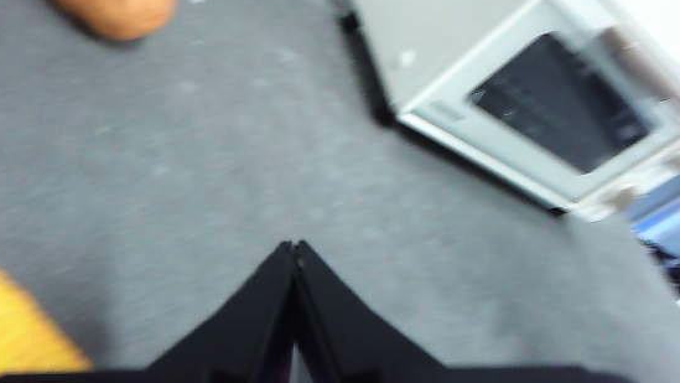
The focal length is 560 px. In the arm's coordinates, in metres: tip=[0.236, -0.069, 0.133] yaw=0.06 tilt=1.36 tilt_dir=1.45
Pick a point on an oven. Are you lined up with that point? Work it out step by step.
Oven: pixel (519, 58)
Where the gripper would land if lowered vertically: below the picture
Error right in the picture ≈ 0.218 m
Error up in the picture ≈ 0.329 m
Picture right, in the arm's axes = (cos(yaw), sin(yaw)) = (cos(0.06), sin(0.06)) = (0.998, 0.060)
Picture up, in the arm's axes = (-sin(yaw), cos(yaw)) = (-0.060, 0.998)
Move = error right × picture right + error up × picture up = 0.218 × (0.998, 0.060) + 0.329 × (-0.060, 0.998) = (0.198, 0.341) m
New position = tip + move = (0.236, -0.069) + (0.198, 0.341) = (0.434, 0.272) m
Distance to move = √(0.198² + 0.341²) = 0.394 m
Lined up (within 0.02 m)? 0.394 ≥ 0.02, so no
